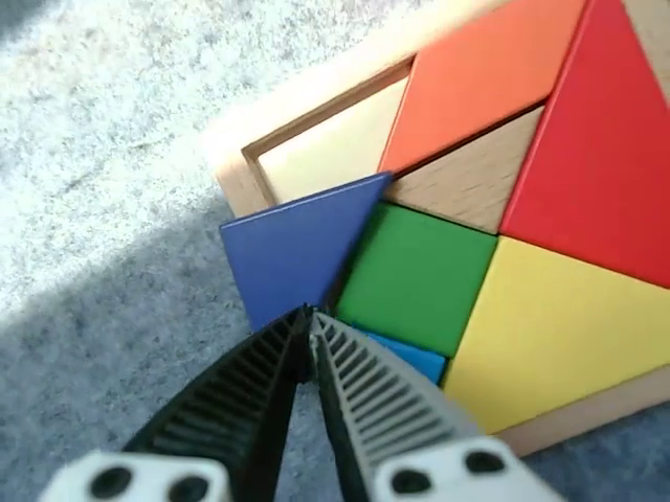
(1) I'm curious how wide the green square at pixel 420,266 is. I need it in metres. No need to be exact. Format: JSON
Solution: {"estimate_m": 0.03}
